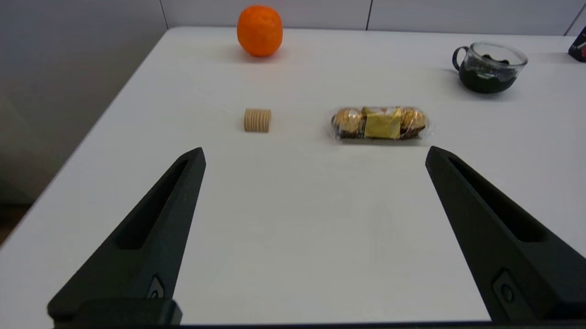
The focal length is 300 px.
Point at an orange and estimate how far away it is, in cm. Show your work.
Location: (259, 30)
Endpoints: (236, 31), (282, 31)
Size in pixels = 282 - 236 = 46 px
True size: about 7.2 cm
Depth = focal length * true size / size in pixels = 300 * 7.2 / 46 = 47.0 cm
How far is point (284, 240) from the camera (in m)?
0.263
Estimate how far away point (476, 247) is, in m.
0.089
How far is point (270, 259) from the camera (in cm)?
25.0
